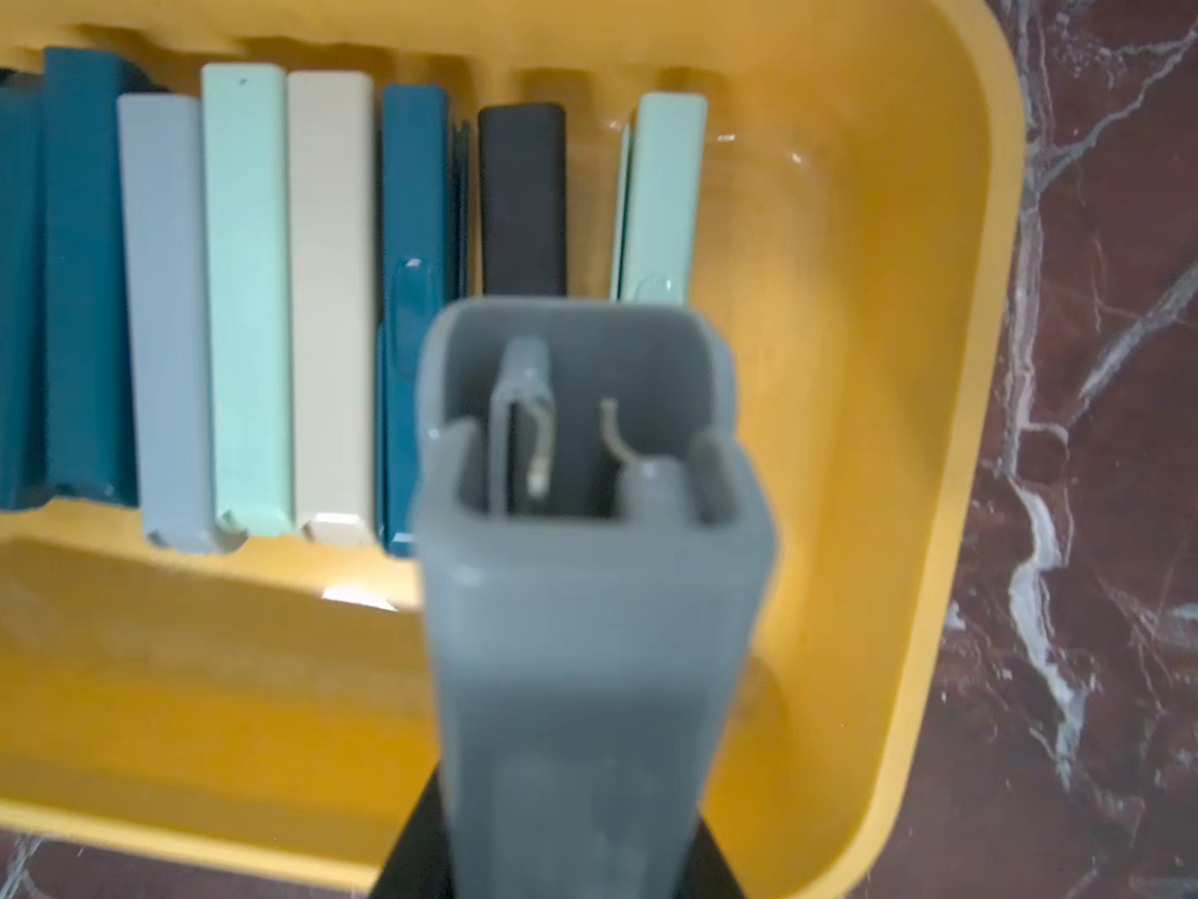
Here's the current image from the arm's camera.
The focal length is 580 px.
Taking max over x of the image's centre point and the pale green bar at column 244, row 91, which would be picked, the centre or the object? The centre.
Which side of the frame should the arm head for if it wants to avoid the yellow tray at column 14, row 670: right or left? Right.
